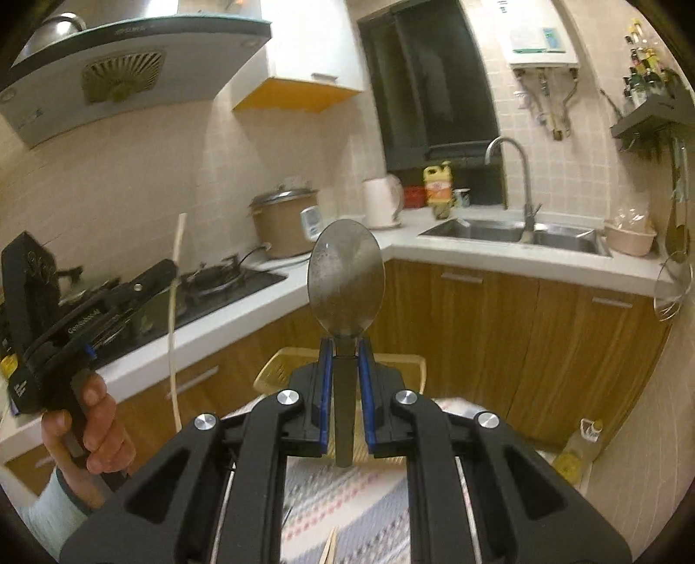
What depth would a depth sensor at the camera report for the spot at (287, 136)? In centimetres, please. -> Roughly 120.5 centimeters.
Tell me whether the spot at (286, 424) is closer to the camera than the spot at (522, 230). True or false? -> True
If I drew a straight line from the spot at (287, 136) to the spot at (410, 302), how long would it be? In centimetres, please. -> approx 101.4 centimeters
depth of the spot at (410, 302)
In centimetres, please. -> I'd say 98.4 centimeters.
